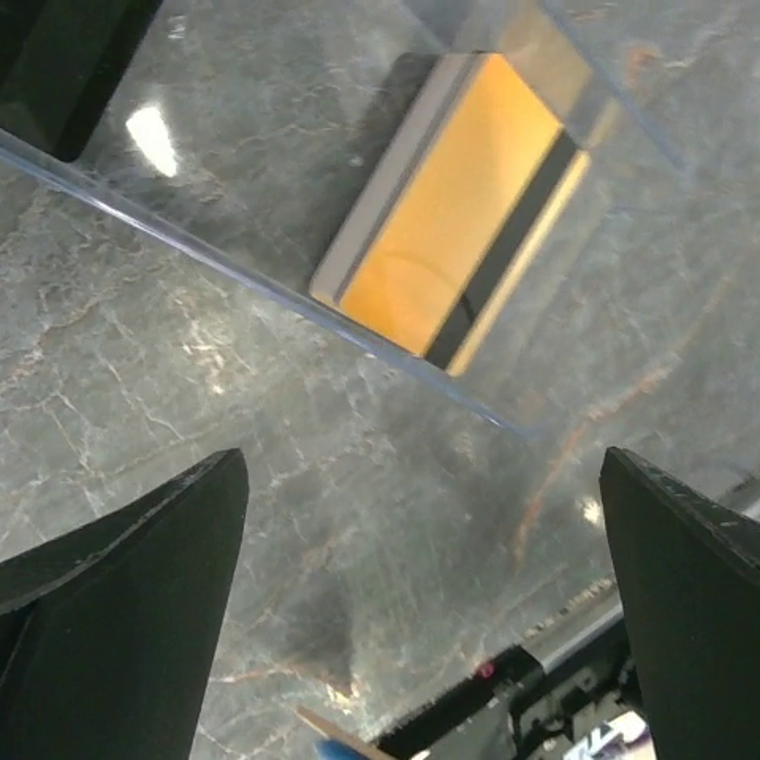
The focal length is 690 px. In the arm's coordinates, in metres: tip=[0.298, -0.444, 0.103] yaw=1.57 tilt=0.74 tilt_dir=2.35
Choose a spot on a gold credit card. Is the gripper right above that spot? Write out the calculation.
Gold credit card: pixel (483, 162)
Going straight down, the gripper lands at: (268, 349)
Offset right in the picture: about 0.060 m
Offset up in the picture: about 0.057 m
Picture right, in the arm's axes = (cos(yaw), sin(yaw)) = (cos(1.57), sin(1.57)) = (0.001, 1.000)
Picture up, in the arm's axes = (-sin(yaw), cos(yaw)) = (-1.000, 0.001)
Move = offset right * picture right + offset up * picture up = 0.060 * (0.001, 1.000) + 0.057 * (-1.000, 0.001) = (-0.057, 0.060) m
Goal = tip + move = (0.298, -0.444) + (-0.057, 0.060) = (0.241, -0.384) m
Distance to move = sqrt((-0.057)^2 + 0.060^2) = 0.083 m
Lined up (within 0.02 m)? 0.083 >= 0.02, so no
